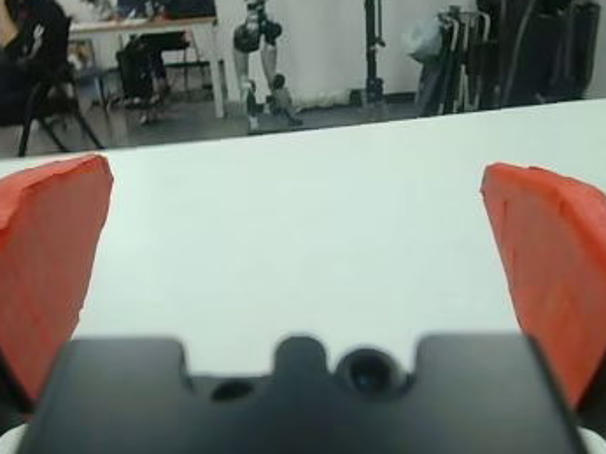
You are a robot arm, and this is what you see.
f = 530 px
From where the camera stands, is point (x=414, y=193) or point (x=296, y=311) closer? Answer in a sentence.

The nearer one is point (x=296, y=311).

What distance separates point (x=316, y=225) from the camera? Round it. Tell me briefly.

Roughly 0.46 m from the viewpoint.

Depth reading at point (x=473, y=234)? Round it. Tell me briefly.

0.42 m or so.

How far from the camera would you say point (x=109, y=277) is? Round it. Answer in a sentence.

It's 0.40 m away.

